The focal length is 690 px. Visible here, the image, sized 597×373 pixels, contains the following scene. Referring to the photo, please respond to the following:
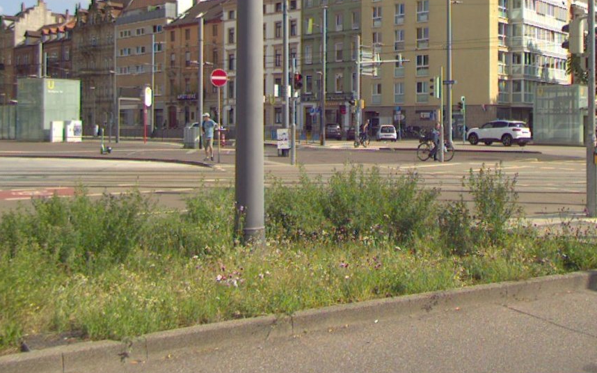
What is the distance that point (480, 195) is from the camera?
315 inches

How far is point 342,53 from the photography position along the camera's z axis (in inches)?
3023

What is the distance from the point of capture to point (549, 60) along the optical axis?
72655 millimetres

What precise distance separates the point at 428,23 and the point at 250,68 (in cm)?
6524

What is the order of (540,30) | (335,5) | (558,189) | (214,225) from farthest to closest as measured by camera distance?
(335,5)
(540,30)
(558,189)
(214,225)

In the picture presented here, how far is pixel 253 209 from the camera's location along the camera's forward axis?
6.74m

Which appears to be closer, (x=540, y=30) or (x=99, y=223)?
(x=99, y=223)

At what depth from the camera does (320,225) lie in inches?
299

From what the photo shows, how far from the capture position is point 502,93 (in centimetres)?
6827

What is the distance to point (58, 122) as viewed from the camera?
4663cm

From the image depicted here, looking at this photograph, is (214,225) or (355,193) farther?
(355,193)

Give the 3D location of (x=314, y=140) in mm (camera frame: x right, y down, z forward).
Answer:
(1090, -2929, 45782)

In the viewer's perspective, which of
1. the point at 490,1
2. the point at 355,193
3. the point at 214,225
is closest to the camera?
the point at 214,225

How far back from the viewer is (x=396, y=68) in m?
72.2

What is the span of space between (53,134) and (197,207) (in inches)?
1624

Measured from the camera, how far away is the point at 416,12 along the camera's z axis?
6981 centimetres

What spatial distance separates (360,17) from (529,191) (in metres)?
63.2

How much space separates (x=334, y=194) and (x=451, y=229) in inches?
56.0

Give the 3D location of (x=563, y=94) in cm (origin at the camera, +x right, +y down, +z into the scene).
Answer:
(1913, -637, 4870)

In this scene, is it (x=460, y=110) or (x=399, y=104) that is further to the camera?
(x=399, y=104)

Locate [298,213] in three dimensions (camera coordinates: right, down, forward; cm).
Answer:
(0, 28, 751)

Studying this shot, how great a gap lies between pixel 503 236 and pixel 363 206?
5.20 feet

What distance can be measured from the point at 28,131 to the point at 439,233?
44821 mm
